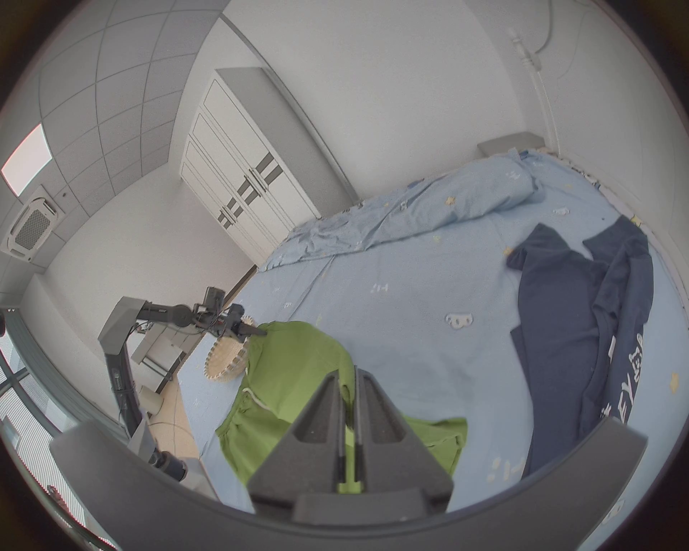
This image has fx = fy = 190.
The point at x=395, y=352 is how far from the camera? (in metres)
Close to 0.334 m.
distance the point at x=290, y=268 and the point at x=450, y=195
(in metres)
That's roughly 0.840 m.
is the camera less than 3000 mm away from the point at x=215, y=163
Yep.
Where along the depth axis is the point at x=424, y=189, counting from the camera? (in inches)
Its depth is about 25.7 in.
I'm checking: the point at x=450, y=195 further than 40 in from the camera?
Nope.
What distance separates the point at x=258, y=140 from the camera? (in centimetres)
Close to 111.4 cm.
